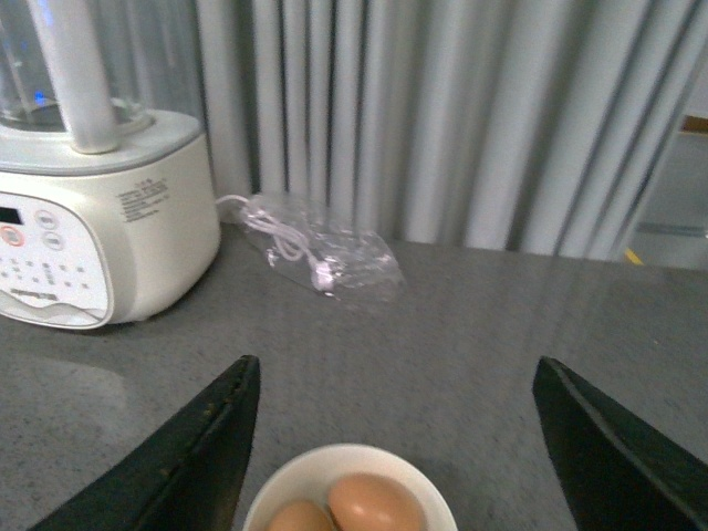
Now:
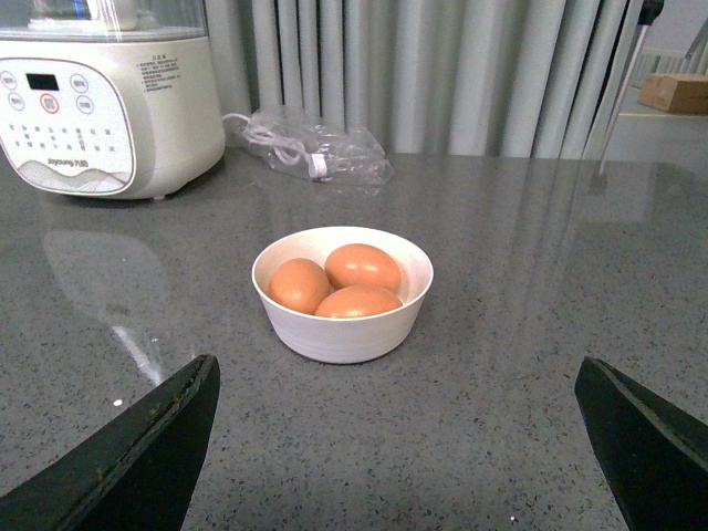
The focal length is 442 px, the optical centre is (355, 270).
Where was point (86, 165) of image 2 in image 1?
[55, 299]
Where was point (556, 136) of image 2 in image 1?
[584, 235]
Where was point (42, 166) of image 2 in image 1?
[4, 294]
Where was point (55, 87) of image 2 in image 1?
[19, 221]
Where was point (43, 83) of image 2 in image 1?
[5, 216]
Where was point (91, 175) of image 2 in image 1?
[61, 309]
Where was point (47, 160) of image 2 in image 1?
[9, 290]
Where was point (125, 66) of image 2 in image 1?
[101, 200]
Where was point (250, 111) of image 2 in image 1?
[250, 190]
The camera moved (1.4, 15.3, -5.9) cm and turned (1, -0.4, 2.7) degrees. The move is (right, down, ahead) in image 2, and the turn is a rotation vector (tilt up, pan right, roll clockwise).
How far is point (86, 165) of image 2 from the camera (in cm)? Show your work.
Same point in image 1: (55, 299)
Lens distortion: small
Without the rotation = (55, 299) rotated by (-1, 0.4, -2.7) degrees = (61, 321)
Parallax in y = 321 − 165 = 156 px
Pixels from centre = 321 − 270 = 51 px
Depth = (focal length × move down − pixels from centre × move ahead) / parallax = (442 × 15.3 − 51 × (-5.9)) / 156 = (6762.6 − (-300.9)) / 156 = 7063.5 / 156 = 45.3 cm
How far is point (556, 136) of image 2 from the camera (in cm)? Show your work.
Same point in image 1: (584, 235)
Lens distortion: small
Without the rotation = (584, 235) rotated by (-1, 0.4, -2.7) degrees = (586, 232)
Parallax in y = 232 − 136 = 96 px
Pixels from centre = 232 − 270 = -38 px
Depth = (focal length × move down − pixels from centre × move ahead) / parallax = (442 × 15.3 − (-38) × (-5.9)) / 96 = (6762.6 − 224.2) / 96 = 6538.4 / 96 = 68.1 cm
